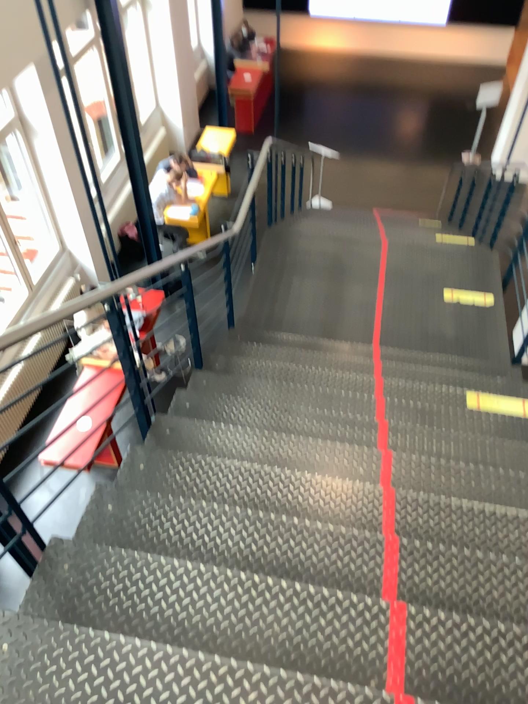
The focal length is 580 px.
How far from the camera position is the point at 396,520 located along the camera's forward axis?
227cm

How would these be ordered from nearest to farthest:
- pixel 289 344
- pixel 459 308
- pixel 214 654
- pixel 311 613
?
1. pixel 214 654
2. pixel 311 613
3. pixel 289 344
4. pixel 459 308

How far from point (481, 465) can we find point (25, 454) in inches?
80.7

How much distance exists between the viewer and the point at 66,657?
4.99ft

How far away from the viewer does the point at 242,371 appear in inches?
148

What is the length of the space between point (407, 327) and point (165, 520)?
10.2 ft

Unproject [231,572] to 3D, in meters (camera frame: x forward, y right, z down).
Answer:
(1.92, -0.11, 0.76)

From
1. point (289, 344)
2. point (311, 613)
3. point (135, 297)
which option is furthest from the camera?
point (289, 344)

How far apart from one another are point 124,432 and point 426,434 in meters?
1.57

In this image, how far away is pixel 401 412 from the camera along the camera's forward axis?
11.0 feet

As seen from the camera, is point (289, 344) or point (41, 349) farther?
point (289, 344)

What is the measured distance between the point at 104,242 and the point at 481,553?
1.88 meters

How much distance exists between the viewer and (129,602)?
1774 millimetres

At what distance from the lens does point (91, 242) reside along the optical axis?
7.48 feet

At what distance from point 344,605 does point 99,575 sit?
0.78 m

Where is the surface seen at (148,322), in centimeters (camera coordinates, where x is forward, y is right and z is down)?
(280, -55, -11)

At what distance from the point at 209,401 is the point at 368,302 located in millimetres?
2189

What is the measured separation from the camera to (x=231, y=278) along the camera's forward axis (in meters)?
4.72

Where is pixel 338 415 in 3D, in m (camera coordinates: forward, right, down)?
(3.20, 0.42, 0.39)

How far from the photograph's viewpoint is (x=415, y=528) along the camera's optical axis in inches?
87.5

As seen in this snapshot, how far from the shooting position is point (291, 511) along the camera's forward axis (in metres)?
2.29

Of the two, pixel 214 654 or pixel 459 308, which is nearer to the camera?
pixel 214 654

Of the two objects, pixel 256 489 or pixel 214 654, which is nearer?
pixel 214 654
